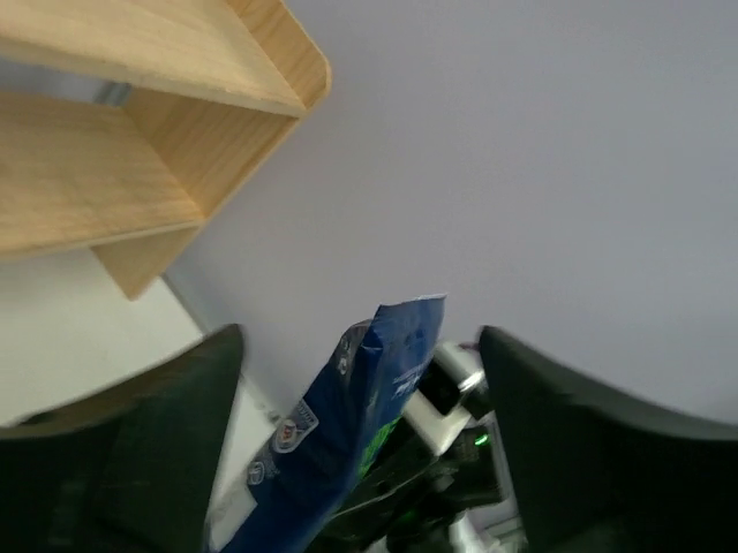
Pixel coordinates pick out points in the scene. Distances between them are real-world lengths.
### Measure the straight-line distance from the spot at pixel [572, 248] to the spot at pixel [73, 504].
66.0 cm

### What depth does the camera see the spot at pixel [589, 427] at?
8.0 cm

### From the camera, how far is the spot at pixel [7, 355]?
53.6 cm

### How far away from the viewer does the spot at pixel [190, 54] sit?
38.3 cm

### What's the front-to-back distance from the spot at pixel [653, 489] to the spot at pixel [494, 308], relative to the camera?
62.6 cm

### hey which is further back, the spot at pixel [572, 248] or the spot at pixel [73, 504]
the spot at pixel [572, 248]

